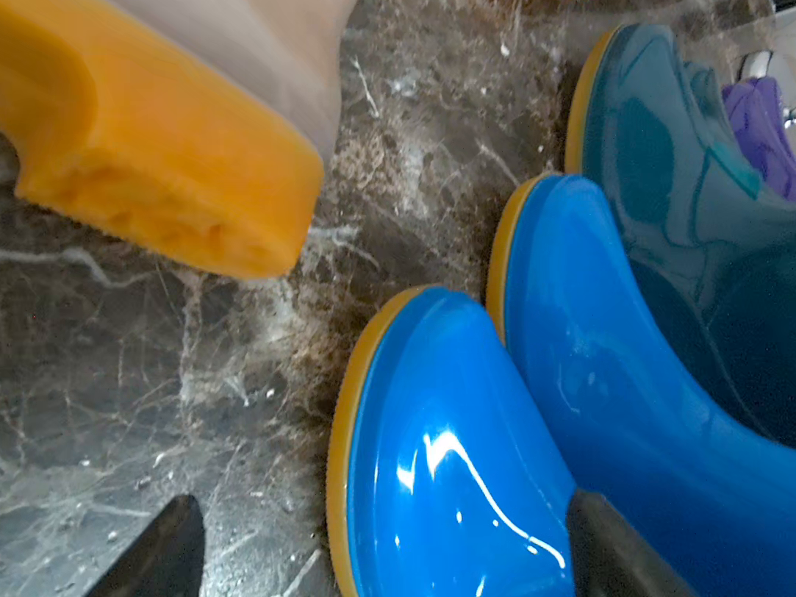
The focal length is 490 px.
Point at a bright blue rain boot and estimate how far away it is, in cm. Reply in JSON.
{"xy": [450, 485], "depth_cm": 16.8}
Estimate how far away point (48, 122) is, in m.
0.102
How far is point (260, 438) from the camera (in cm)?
17.6
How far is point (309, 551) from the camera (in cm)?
18.6
